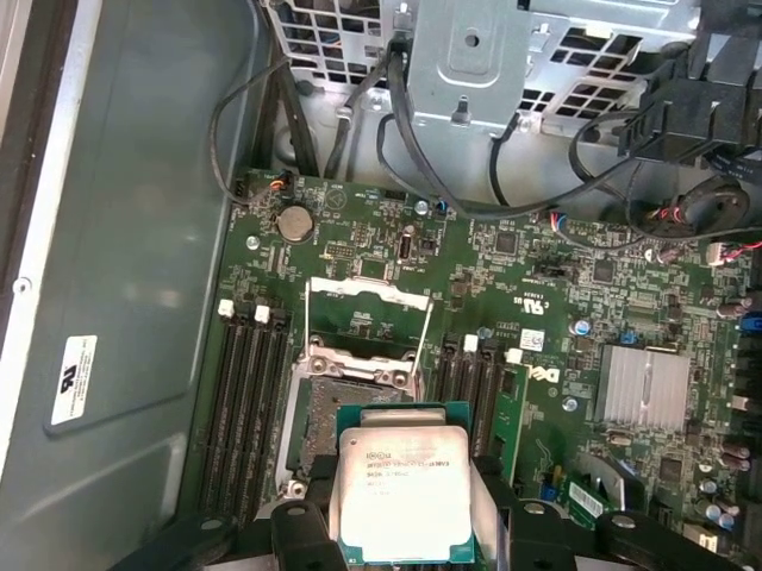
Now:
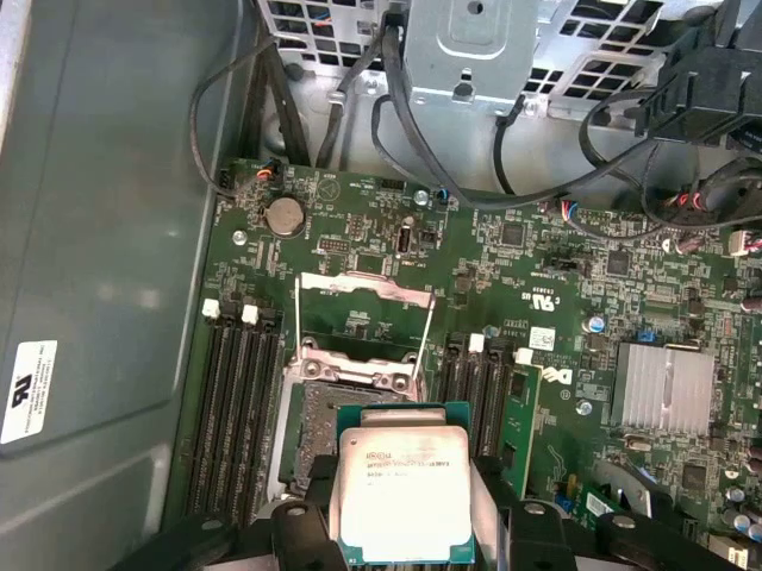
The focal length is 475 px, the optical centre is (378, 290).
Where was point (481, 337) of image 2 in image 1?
[475, 337]
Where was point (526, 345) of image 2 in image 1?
[517, 346]
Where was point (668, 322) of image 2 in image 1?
[649, 327]
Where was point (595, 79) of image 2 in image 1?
[584, 100]
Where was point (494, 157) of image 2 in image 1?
[490, 170]
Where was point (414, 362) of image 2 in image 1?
[413, 360]
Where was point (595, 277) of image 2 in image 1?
[582, 284]
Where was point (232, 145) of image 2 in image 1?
[246, 156]
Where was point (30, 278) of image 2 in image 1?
[77, 281]
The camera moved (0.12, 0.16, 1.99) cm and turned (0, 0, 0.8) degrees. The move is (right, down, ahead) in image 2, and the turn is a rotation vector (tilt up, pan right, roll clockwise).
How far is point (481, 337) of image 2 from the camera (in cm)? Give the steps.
Same point in image 1: (475, 337)
Lens distortion: small
Without the rotation = (475, 337) rotated by (0, 0, -0.8) degrees = (476, 336)
Parallax in x = 476 - 481 = -5 px, too small to triangulate
Estimated depth: about 23.3 cm
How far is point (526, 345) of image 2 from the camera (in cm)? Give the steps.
Same point in image 1: (517, 346)
Lens distortion: small
Without the rotation = (517, 346) rotated by (0, 0, -0.8) degrees = (518, 344)
Parallax in x = 518 - 526 = -8 px, too small to triangulate
Estimated depth: about 25.0 cm
